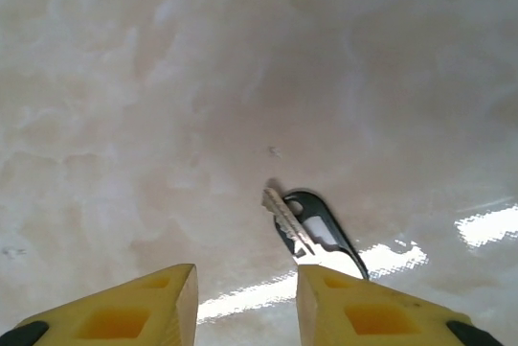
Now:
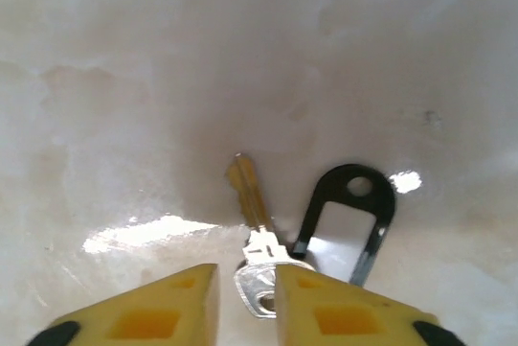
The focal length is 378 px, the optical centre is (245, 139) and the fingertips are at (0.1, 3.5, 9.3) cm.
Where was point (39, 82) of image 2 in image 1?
[63, 166]
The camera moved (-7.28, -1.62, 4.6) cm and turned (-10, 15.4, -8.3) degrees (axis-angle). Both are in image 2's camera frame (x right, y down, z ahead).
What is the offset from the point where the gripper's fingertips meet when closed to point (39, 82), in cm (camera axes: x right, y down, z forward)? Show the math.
In image 1: (63, 166)
Lens distortion: small
Without the rotation = (63, 166) rotated by (10, -15.4, 8.3) degrees = (-85, 58)
Parallax in x = -85 - 39 = -124 px
Pixels from centre = -85 - 245 = -330 px
Depth = (focal length * move right - pixels from centre * move ahead) / parallax = (378 * (-7.28) - (-330) * 4.6) / (-124) = (-2751.84 - (-1518)) / (-124) = -1233.84 / (-124) = 10.0 cm
Right of the camera = (x - centre x) * depth / focal length = (39 - 245) * 10.0 / 378 = -5.4 cm
Down from the camera = (y - centre y) * depth / focal length = (82 - 139) * 10.0 / 378 = -1.5 cm
Offset = (right, down, depth) - fingertips = (-5.4, -1.5, 10.0) - (0.1, 3.5, 9.3) = (-5.5, -5.0, 0.7) cm
Between the fingers? no
